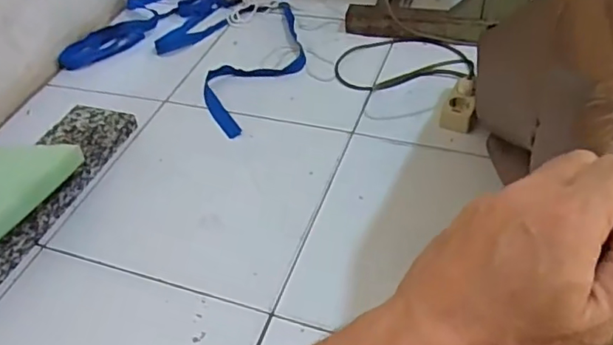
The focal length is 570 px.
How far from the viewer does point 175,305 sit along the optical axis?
0.784 metres

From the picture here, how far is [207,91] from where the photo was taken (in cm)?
112.4

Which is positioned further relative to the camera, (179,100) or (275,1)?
(275,1)

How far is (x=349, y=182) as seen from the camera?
93.8 centimetres

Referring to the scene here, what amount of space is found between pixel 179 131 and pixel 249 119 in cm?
13.3

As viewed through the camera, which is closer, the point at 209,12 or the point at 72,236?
the point at 72,236

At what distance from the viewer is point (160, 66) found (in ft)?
3.960

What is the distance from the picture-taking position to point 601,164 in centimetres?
30.0

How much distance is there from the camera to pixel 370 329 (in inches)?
11.52

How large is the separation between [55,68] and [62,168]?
0.443 metres

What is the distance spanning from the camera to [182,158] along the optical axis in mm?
992

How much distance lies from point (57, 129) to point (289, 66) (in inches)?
18.44

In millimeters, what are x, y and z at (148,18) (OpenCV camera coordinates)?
(-390, -379, 1366)

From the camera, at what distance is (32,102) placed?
117.0 centimetres

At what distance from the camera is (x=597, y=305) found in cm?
27.5

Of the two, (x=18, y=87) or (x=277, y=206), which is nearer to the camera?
(x=277, y=206)

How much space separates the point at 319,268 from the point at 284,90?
419mm

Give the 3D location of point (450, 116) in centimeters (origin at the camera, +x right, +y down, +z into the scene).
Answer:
(24.9, -9.8, 101.1)

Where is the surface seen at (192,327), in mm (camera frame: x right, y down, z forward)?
(-154, 209, 762)

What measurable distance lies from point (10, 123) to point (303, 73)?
23.85 inches

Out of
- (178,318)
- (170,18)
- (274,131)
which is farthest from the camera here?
(170,18)

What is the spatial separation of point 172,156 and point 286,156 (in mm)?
203

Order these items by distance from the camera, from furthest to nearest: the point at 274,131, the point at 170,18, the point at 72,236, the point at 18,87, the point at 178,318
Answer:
the point at 170,18 > the point at 18,87 > the point at 274,131 > the point at 72,236 > the point at 178,318
